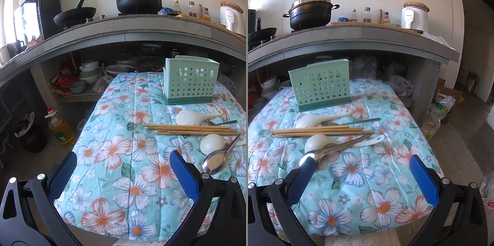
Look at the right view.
In this image, the depth of the spot at pixel (394, 140) is roughly 27.1 cm.
The nearer to the camera, of the white rice paddle at (317, 120) and the floral-covered table at (363, 170), is the floral-covered table.
Going straight from the floral-covered table at (363, 170) to the mint-green perforated utensil holder at (321, 87) covers 26.6 cm.
In the real scene, the white rice paddle at (317, 120) and the white ladle at (321, 142) are separated by 9.4 cm, point to point.
The white ladle at (321, 142) appears at a camera distance of 21.3 cm.
From the camera's viewpoint, the closer of the spot at pixel (305, 49) and the mint-green perforated utensil holder at (321, 87) is the mint-green perforated utensil holder at (321, 87).
